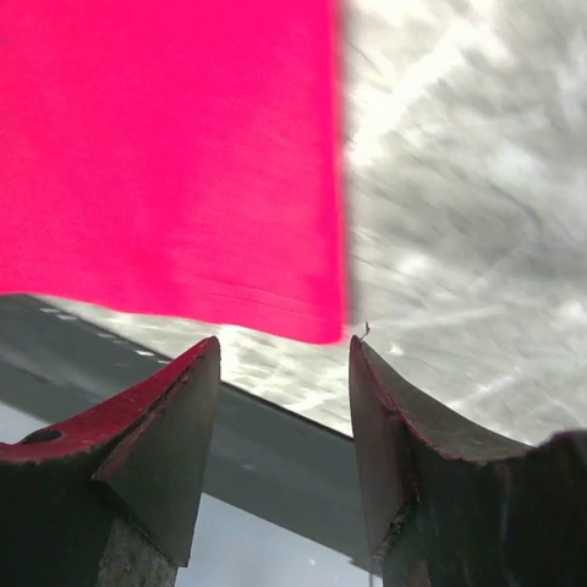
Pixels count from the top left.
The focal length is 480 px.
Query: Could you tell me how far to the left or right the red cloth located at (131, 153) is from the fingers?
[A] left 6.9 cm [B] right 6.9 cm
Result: A
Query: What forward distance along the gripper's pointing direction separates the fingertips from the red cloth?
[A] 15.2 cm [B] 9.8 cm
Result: B
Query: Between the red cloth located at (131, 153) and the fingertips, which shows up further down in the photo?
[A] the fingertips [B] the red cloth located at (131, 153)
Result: A
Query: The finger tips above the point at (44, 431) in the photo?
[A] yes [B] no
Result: A
